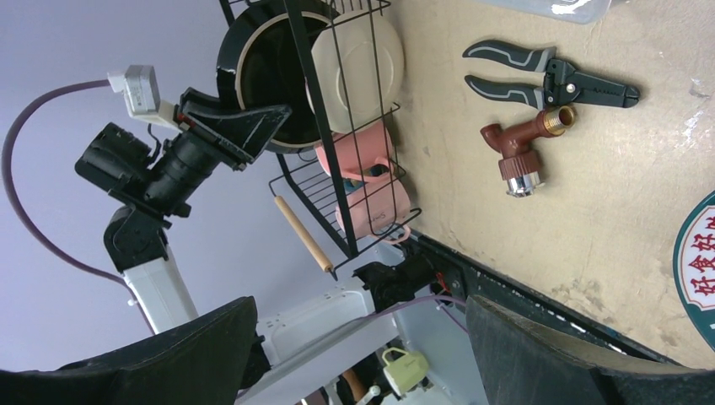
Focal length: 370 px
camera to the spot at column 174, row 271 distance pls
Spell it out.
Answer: Forty-nine centimetres.
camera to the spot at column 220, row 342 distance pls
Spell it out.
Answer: Eleven centimetres.
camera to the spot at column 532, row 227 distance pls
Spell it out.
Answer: Forty-three centimetres.
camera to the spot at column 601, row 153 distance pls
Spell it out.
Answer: Thirty-one centimetres.
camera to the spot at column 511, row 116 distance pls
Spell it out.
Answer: Thirty-eight centimetres.
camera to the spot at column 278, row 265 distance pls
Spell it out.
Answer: Eighty-nine centimetres.
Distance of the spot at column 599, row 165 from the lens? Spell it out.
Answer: Thirty-two centimetres.
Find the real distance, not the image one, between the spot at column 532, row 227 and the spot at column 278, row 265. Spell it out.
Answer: Sixty-three centimetres.
